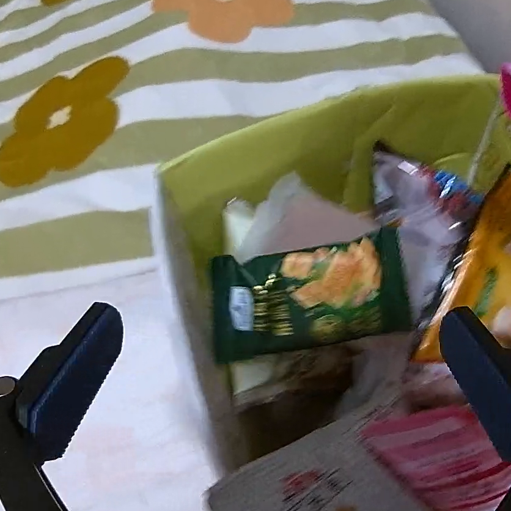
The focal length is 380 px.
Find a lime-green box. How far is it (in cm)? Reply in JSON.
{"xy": [277, 132], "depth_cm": 21.5}
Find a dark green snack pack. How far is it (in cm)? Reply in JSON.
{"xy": [307, 297], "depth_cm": 18.8}
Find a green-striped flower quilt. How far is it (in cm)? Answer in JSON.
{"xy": [173, 29], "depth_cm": 64.2}
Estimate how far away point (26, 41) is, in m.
0.703
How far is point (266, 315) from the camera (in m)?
0.189
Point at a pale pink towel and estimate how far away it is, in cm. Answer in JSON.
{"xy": [112, 408], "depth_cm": 23.7}
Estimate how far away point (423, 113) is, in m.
0.248
